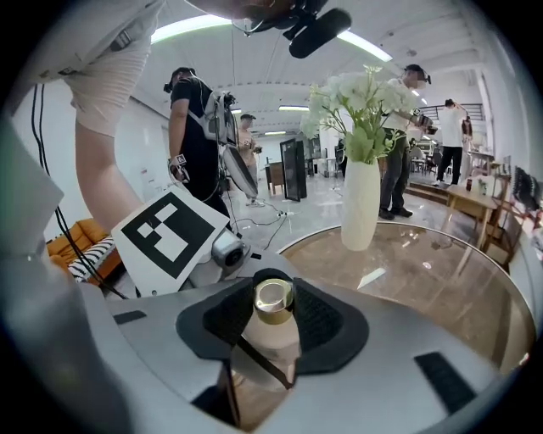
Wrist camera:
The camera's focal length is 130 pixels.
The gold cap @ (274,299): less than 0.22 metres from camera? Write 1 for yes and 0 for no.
1

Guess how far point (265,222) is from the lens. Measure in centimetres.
166.5 centimetres

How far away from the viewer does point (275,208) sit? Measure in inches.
84.8 inches

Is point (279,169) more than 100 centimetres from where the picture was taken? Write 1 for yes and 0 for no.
1

